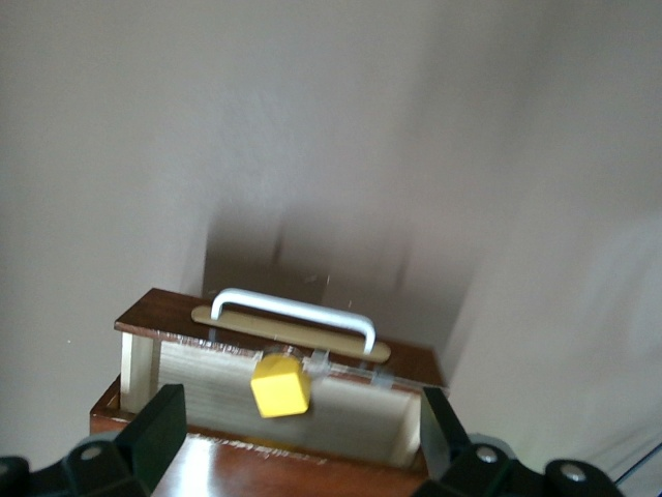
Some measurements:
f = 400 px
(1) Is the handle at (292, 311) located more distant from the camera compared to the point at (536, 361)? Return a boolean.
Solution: false
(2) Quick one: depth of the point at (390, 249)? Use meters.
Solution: 0.541 m
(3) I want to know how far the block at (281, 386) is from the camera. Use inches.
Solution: 16.4 in
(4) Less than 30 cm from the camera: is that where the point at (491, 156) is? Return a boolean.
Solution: false
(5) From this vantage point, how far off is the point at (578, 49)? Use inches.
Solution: 17.4 in
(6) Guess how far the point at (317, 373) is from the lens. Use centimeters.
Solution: 38.2 cm
